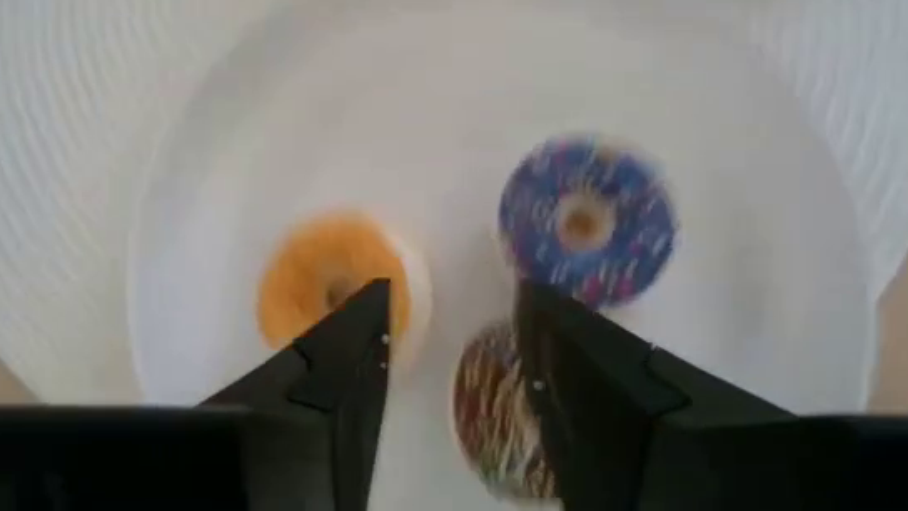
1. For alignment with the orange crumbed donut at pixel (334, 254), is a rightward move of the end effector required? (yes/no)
no
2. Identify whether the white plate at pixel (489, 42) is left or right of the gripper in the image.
right
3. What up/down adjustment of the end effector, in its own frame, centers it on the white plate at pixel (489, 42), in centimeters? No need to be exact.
up: 5 centimeters
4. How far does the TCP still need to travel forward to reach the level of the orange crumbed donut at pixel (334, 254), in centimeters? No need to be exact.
3 centimeters
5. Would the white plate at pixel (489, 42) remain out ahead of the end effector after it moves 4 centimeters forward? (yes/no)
yes
